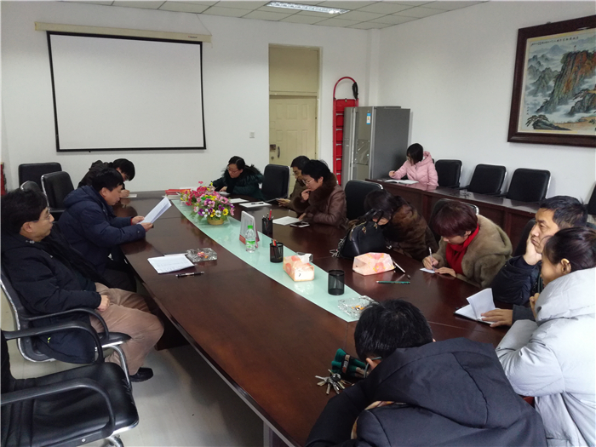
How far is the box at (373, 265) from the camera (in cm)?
270.5
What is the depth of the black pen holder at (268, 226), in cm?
339.6
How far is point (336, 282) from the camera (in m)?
2.202
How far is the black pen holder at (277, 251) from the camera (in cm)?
283.7
